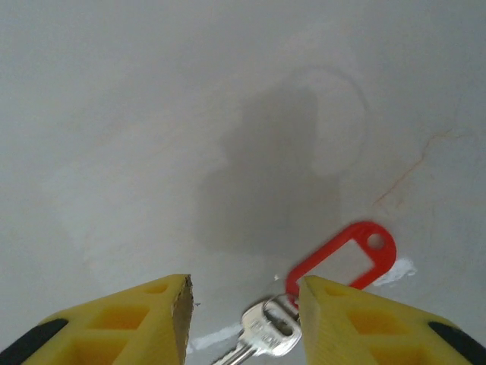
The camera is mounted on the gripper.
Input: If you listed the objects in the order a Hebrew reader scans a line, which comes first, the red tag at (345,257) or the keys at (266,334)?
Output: the red tag
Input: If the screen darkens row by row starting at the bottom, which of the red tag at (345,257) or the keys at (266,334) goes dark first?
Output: the keys
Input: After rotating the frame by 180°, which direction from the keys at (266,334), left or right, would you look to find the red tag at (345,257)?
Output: left
